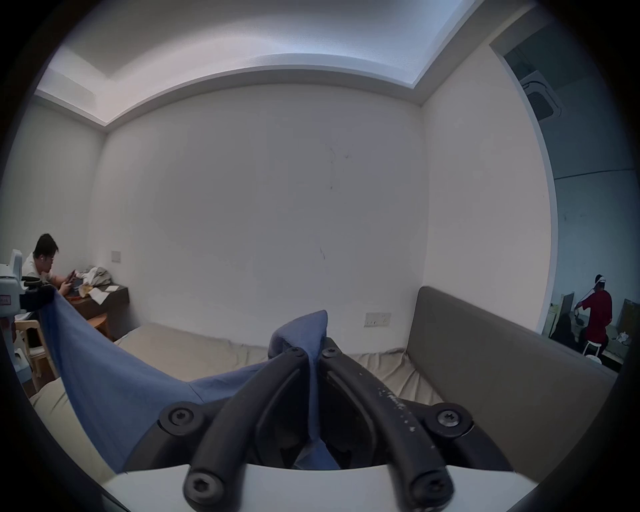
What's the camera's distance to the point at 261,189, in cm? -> 104.9cm
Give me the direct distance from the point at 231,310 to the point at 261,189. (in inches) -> 30.6in
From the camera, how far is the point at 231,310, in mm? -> 1097mm
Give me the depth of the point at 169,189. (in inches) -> 39.3in
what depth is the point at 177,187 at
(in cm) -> 100.4cm
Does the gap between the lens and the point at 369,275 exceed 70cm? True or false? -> true
